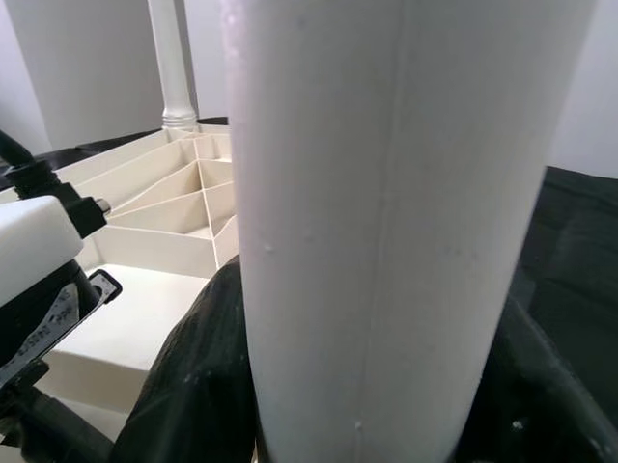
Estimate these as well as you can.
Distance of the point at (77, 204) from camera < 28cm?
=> yes
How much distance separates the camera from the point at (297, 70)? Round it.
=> 5cm
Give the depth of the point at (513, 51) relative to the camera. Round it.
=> 4cm
